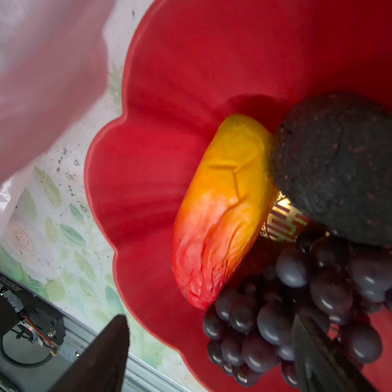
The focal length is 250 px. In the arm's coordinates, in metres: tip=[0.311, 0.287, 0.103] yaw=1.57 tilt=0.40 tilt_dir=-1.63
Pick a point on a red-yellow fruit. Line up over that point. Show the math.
Red-yellow fruit: at (223, 213)
Going straight down, the gripper lands at: (245, 252)
Error right in the picture ≈ -0.012 m
Error up in the picture ≈ 0.020 m
Picture right, in the arm's axes = (cos(yaw), sin(yaw)) = (cos(1.57), sin(1.57)) = (0.001, 1.000)
Picture up, in the arm's axes = (-sin(yaw), cos(yaw)) = (-1.000, 0.001)
Move = error right × picture right + error up × picture up = -0.012 × (0.001, 1.000) + 0.020 × (-1.000, 0.001) = (-0.020, -0.012) m
Goal = tip + move = (0.311, 0.287) + (-0.020, -0.012) = (0.291, 0.275) m
Length of the move = √((-0.020)² + (-0.012)²) = 0.023 m
Lined up before moving (within 0.02 m)? 0.023 ≥ 0.02, so no
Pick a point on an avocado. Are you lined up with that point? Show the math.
Avocado: at (372, 172)
Going straight down, the gripper lands at: (245, 252)
Error right in the picture ≈ 0.045 m
Error up in the picture ≈ 0.054 m
Picture right, in the arm's axes = (cos(yaw), sin(yaw)) = (cos(1.57), sin(1.57)) = (0.001, 1.000)
Picture up, in the arm's axes = (-sin(yaw), cos(yaw)) = (-1.000, 0.001)
Move = error right × picture right + error up × picture up = 0.045 × (0.001, 1.000) + 0.054 × (-1.000, 0.001) = (-0.054, 0.045) m
Goal = tip + move = (0.311, 0.287) + (-0.054, 0.045) = (0.257, 0.332) m
Length of the move = √((-0.054)² + 0.045²) = 0.070 m
Lined up (within 0.02 m)? 0.070 ≥ 0.02, so no
